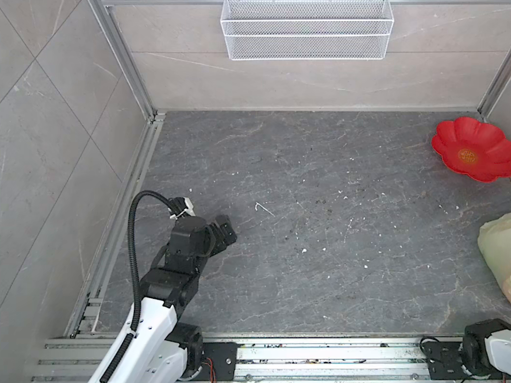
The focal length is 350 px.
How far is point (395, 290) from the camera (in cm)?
85.0
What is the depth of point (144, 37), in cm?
104.3
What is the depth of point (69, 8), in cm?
84.9
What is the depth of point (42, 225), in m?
0.772
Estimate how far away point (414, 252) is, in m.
0.914
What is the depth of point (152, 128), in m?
1.227
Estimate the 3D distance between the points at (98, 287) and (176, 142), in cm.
46.2
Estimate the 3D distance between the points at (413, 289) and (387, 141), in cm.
46.5
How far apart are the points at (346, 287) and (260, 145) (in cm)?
50.8
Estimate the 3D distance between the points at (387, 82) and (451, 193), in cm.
40.4
